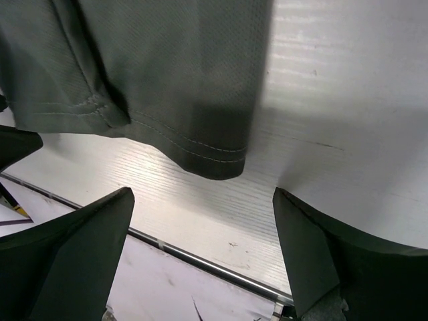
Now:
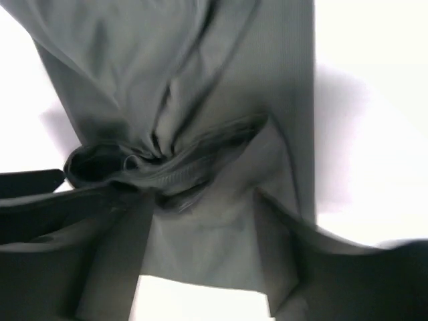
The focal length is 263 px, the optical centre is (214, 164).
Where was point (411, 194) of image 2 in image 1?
out of view
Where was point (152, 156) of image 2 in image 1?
out of view
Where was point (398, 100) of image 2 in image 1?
out of view
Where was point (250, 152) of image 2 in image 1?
out of view
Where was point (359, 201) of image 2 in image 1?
out of view
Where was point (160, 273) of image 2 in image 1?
out of view
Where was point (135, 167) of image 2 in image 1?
out of view
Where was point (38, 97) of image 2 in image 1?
out of view
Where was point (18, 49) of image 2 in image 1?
out of view
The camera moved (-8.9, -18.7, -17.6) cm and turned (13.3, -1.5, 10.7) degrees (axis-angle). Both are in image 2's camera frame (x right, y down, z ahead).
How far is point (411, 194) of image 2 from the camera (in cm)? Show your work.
In image 1: out of view, so can't triangulate
Depth ≈ 18.0 cm
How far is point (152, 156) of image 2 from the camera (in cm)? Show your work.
In image 1: out of view, so can't triangulate
Depth ≈ 21.8 cm
